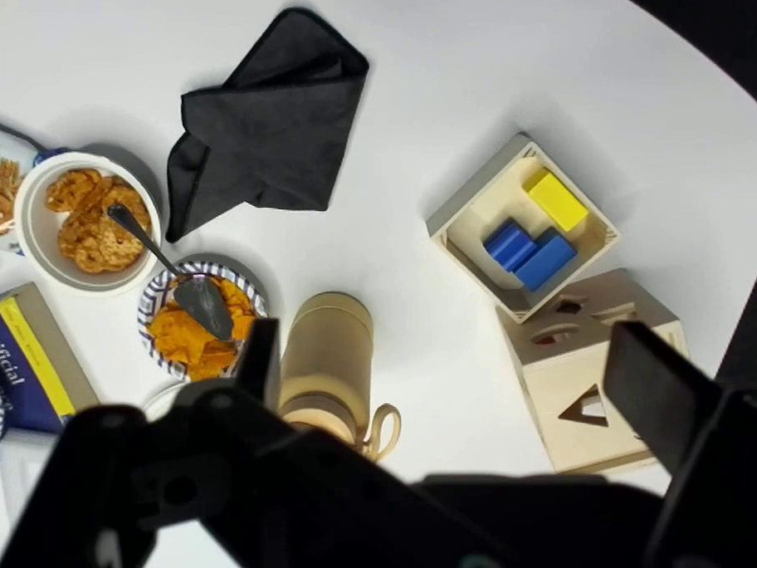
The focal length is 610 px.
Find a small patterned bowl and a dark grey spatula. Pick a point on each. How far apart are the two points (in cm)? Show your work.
Small patterned bowl: at (157, 295), depth: about 67.4 cm
Dark grey spatula: at (197, 295), depth: about 66.8 cm
Gap across the image: about 4.6 cm
Depth gap = 67.4 - 66.8 = 0.6 cm
Straight-line distance = sqrt(gap across the image^2 + depth gap^2) = sqrt(4.6^2 + 0.6^2) = 4.6 cm
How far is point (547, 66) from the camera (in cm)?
59.9
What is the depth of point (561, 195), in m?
0.608
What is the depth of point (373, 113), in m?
0.628
